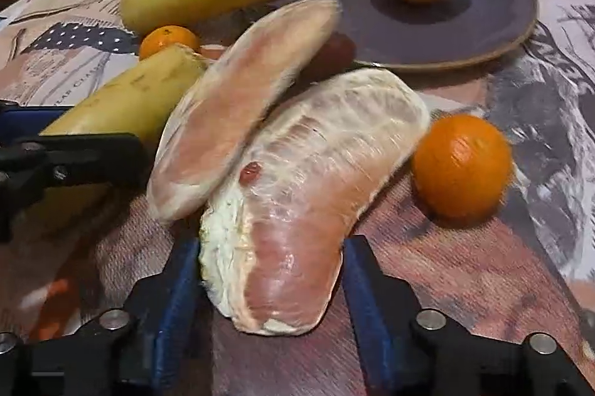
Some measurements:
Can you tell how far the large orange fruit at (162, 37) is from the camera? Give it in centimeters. 19
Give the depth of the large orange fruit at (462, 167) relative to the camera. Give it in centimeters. 12
